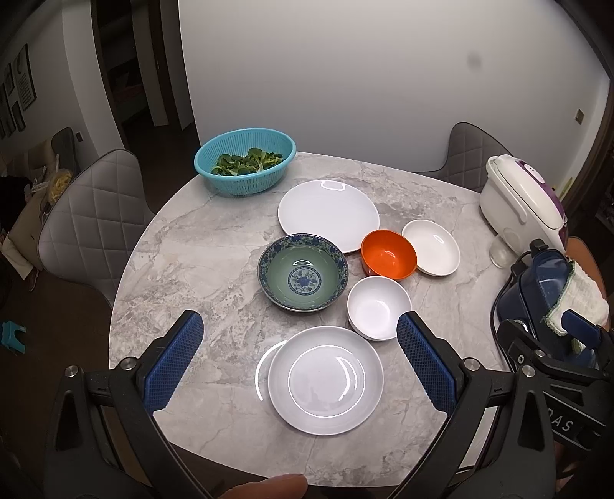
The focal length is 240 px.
- Please give distance of the surface at (x=114, y=128) from the surface at (x=203, y=194). Use metres. Round it.
- 1.72 meters
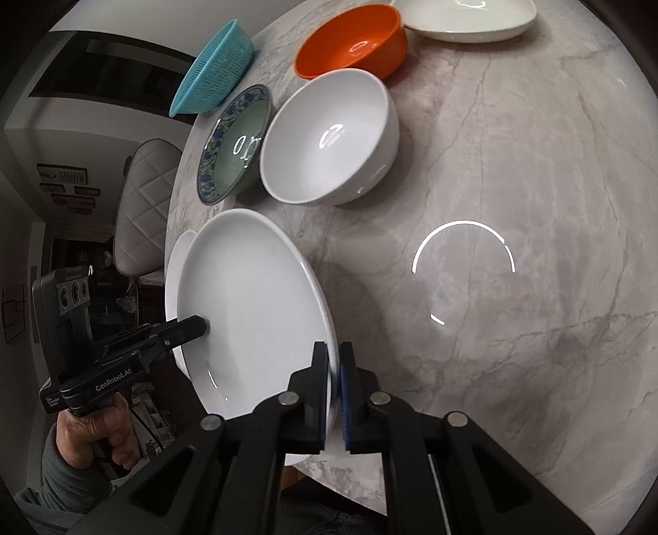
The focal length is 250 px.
- Please give distance of the surface at (x=212, y=372) from the surface at (x=274, y=260). Use metres. Round it.
- 0.13 meters
